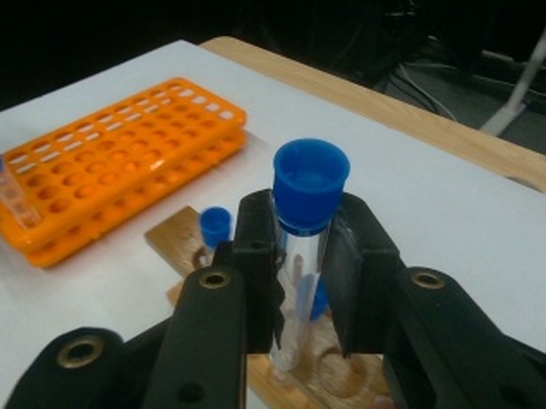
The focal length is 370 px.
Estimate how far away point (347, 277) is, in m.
0.078
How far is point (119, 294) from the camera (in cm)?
29.6
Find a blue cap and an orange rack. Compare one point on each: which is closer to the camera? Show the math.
Blue cap: pixel (309, 162), depth: about 7.0 cm
Orange rack: pixel (97, 169), depth: about 33.9 cm
Comparison: 7.0 < 33.9
Closer to the camera: blue cap
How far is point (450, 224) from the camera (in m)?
0.338
